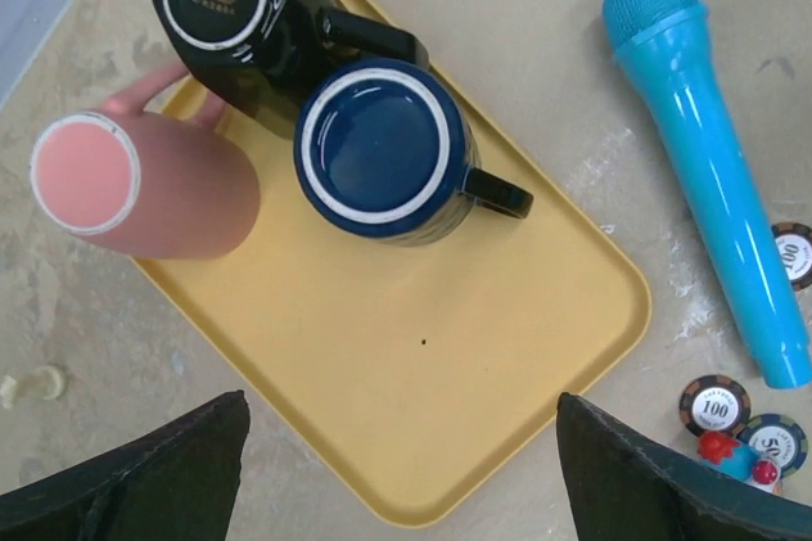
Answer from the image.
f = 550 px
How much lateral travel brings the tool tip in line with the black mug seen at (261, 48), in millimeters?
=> left by 63 mm
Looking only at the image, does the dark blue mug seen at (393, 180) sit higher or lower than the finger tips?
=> higher
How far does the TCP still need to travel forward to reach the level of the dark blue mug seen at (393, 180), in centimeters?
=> approx. 13.4 cm
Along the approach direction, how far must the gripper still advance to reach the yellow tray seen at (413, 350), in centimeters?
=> approx. 13.3 cm
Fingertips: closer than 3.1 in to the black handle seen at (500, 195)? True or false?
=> false
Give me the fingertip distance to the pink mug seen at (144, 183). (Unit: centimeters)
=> approx. 18.5 cm
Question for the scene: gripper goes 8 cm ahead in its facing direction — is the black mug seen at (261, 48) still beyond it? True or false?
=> true
